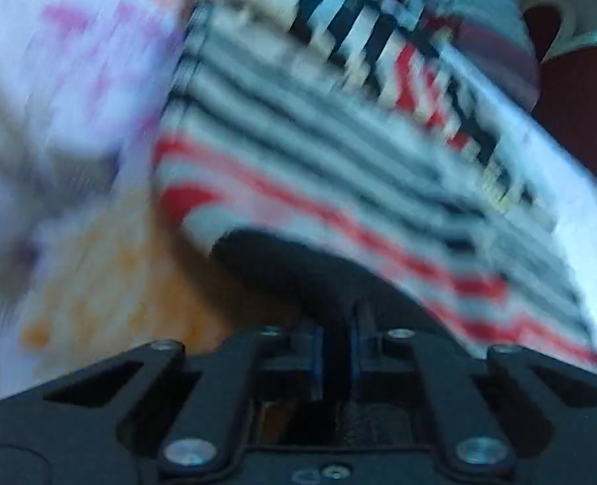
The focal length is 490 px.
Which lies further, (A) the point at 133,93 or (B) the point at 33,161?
(A) the point at 133,93

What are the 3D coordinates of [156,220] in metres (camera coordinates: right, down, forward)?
(-0.058, -0.008, 0.196)

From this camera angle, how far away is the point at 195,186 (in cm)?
20.8

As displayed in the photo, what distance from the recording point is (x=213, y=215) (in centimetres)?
20.2

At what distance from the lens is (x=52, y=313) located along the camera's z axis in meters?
0.15

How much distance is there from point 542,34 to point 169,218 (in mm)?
2199

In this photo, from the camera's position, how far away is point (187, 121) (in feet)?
0.75

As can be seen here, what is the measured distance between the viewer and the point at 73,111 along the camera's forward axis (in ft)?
0.63

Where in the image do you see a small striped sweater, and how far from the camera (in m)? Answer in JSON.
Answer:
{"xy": [350, 154], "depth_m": 0.316}

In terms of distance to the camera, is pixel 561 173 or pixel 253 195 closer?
pixel 253 195

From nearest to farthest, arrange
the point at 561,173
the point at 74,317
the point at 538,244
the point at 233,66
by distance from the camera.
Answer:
the point at 74,317
the point at 233,66
the point at 538,244
the point at 561,173

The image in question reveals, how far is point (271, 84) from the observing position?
0.30 meters

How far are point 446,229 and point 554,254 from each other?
21.9cm

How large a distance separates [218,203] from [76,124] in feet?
0.23

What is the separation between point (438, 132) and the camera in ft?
1.42

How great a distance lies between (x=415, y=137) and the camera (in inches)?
15.72

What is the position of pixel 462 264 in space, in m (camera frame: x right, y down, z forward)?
(0.113, 0.016, 0.330)

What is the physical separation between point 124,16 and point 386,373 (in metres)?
0.24
